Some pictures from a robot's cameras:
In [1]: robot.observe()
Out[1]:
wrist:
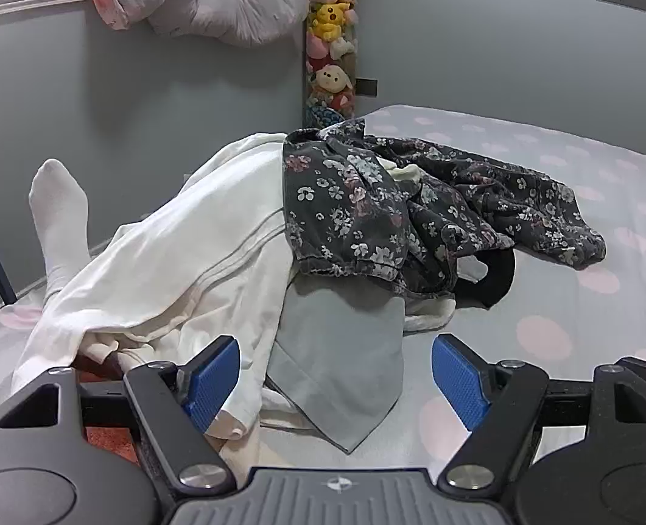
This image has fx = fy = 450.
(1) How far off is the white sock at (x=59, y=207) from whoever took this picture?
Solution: Around 1.3 ft
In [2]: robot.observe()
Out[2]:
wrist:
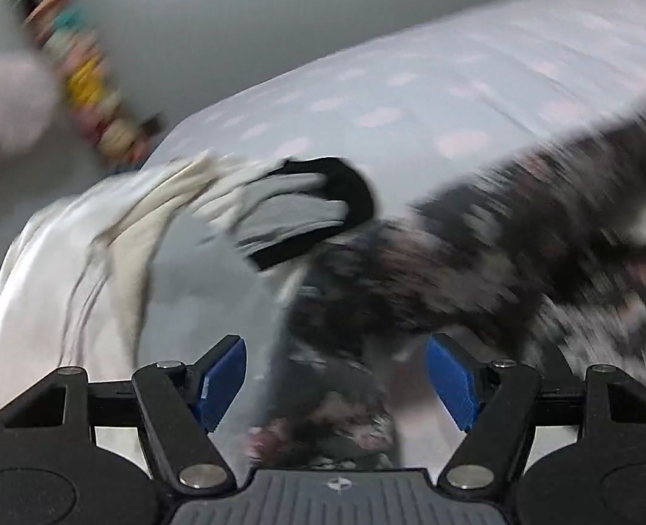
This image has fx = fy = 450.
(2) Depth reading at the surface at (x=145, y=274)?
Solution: Around 1.1 ft
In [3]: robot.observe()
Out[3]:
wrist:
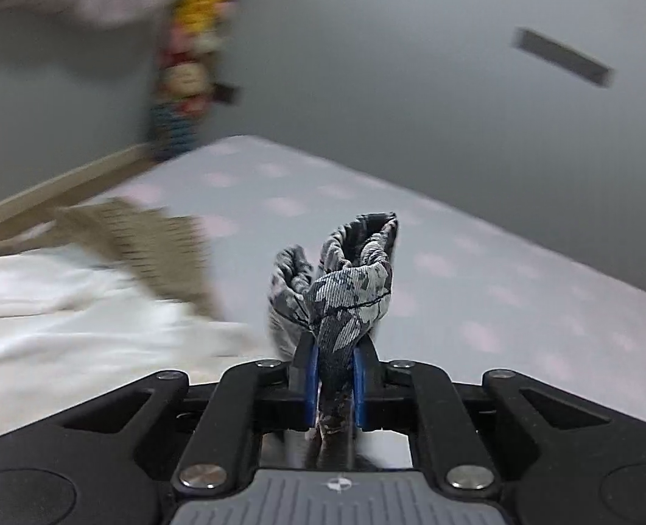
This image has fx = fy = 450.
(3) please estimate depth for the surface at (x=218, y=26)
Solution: Around 5.7 ft
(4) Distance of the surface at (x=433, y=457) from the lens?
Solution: Around 0.2 ft
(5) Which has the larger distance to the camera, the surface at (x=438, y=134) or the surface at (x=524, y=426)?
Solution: The surface at (x=438, y=134)
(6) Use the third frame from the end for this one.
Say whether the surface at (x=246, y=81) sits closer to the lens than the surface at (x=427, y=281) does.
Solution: No
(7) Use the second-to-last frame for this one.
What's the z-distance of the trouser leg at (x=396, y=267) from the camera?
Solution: Around 0.8 ft
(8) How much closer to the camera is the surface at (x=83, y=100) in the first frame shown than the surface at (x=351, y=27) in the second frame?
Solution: 1.9 ft
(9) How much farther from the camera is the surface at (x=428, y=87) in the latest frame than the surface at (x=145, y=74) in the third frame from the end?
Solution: 1.0 ft
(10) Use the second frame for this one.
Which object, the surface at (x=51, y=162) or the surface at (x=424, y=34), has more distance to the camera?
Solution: The surface at (x=51, y=162)
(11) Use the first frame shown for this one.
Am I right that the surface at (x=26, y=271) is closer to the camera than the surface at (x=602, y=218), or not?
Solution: No
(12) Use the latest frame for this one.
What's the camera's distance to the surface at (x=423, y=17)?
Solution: Around 5.3 ft
